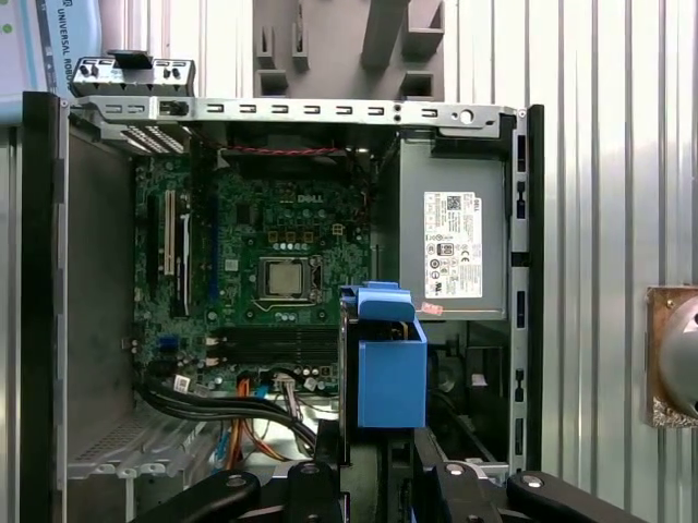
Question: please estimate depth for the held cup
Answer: I can't spot any held cup.

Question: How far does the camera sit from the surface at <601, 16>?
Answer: 48.5 centimeters.

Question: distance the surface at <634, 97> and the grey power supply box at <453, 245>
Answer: 35.0 centimeters.

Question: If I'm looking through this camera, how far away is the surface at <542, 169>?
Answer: 30.4 centimeters.

